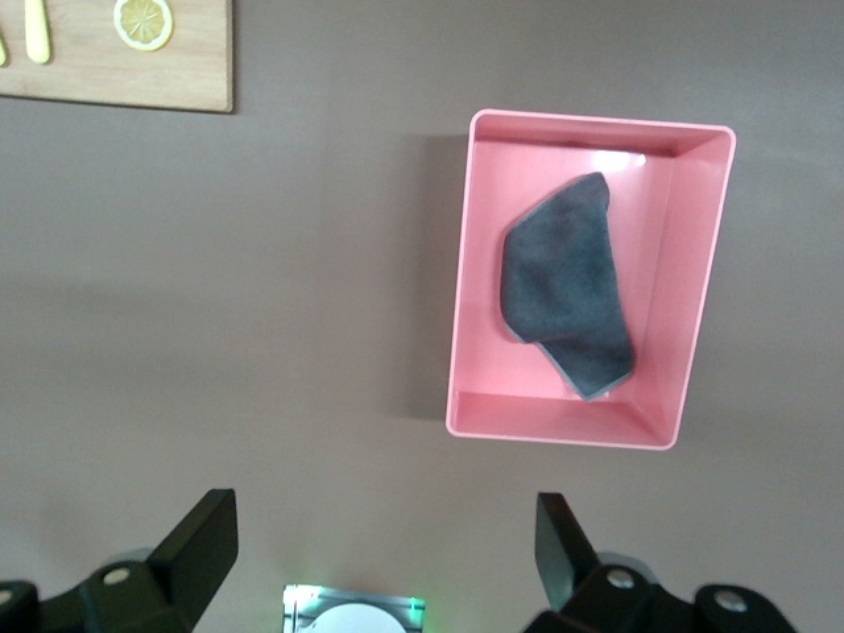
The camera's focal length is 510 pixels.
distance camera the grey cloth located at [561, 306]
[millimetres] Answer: Its depth is about 574 millimetres.
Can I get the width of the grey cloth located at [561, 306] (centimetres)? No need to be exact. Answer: 13 centimetres
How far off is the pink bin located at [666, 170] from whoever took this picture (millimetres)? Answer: About 562 millimetres.
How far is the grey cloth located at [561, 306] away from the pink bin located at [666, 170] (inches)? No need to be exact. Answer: I'd say 7 inches.
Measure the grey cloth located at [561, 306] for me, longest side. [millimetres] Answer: 229 millimetres.
